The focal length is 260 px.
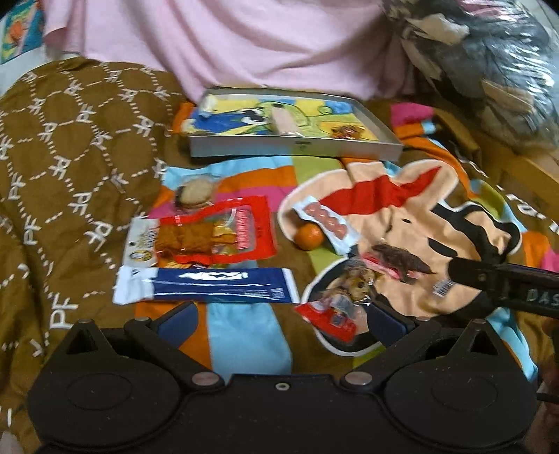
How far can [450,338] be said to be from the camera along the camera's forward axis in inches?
2.95

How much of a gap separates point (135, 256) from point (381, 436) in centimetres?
26.8

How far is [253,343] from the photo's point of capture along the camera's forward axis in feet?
0.666

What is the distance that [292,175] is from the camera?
0.368 meters

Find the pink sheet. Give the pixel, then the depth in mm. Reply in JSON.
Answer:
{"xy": [245, 42], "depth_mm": 454}

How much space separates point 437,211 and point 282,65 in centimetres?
45.1

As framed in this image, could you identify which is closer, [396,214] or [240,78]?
[396,214]

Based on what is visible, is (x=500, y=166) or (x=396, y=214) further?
(x=500, y=166)

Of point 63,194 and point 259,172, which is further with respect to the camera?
point 259,172

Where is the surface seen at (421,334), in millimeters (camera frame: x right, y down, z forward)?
(49, 33, 79)

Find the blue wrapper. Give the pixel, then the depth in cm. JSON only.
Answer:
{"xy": [210, 285], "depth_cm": 23.5}

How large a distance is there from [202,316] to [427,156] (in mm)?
440

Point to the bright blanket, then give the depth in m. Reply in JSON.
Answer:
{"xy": [402, 210], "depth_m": 0.368}

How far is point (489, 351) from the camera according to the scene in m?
0.063

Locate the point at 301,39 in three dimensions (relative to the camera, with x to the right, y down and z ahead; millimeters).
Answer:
(43, -460, 467)

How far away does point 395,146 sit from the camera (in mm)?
394

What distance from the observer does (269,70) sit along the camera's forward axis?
0.496 meters

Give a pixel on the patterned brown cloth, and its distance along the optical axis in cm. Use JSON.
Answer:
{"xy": [70, 157], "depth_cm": 25.2}

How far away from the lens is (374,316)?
0.407ft

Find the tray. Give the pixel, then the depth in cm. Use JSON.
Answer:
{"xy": [297, 147], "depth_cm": 37.6}

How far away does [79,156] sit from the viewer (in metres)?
0.260

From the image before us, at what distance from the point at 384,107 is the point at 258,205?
408 millimetres
